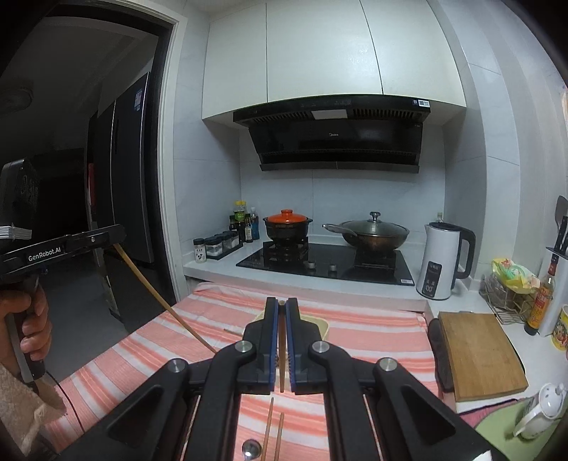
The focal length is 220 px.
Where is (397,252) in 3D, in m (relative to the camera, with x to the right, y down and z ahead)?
(0.612, 0.039, 1.019)

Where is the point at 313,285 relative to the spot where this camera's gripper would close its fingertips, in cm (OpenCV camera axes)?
(11.5, 10.6, 62.3)

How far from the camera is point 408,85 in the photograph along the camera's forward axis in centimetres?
57.4

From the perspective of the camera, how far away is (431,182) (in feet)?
3.100

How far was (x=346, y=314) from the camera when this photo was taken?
64.3cm

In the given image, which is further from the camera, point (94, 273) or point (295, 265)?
point (94, 273)

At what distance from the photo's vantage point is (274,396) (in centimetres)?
37.6

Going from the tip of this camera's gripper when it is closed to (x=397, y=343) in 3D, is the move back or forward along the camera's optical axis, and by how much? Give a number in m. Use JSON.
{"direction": "forward", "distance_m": 0.358}

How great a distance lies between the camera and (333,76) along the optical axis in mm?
674

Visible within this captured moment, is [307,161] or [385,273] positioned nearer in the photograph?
[385,273]

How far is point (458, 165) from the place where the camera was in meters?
0.704

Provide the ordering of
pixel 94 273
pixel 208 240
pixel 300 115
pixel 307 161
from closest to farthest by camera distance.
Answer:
1. pixel 300 115
2. pixel 208 240
3. pixel 307 161
4. pixel 94 273

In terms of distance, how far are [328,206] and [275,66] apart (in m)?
0.810

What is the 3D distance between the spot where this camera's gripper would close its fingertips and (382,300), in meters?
0.630

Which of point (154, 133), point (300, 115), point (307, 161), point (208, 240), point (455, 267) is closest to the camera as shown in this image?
point (455, 267)

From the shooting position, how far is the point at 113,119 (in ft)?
2.945

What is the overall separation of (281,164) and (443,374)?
1.193 meters

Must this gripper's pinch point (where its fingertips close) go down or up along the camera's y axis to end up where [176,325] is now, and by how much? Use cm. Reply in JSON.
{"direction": "down", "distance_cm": 21.8}

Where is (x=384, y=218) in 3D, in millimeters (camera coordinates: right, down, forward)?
(580, -149, 1110)

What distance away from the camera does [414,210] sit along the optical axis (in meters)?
1.026

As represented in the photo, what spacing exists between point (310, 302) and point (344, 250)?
19.03 inches

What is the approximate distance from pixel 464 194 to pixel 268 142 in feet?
3.266

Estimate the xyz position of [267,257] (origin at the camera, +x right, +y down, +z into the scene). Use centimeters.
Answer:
(-6.0, 6.0, 101.2)

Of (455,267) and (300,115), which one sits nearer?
(455,267)

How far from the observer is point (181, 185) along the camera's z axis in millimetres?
905

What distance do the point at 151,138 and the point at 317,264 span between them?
93.5 cm

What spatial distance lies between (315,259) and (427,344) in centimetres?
62.9
